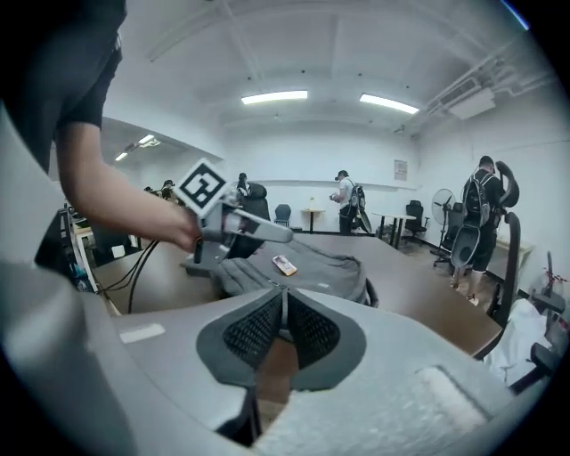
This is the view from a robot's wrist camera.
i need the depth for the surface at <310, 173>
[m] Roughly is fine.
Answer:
3.2
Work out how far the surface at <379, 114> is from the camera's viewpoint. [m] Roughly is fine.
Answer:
2.2
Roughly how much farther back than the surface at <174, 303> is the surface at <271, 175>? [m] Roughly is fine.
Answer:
3.1
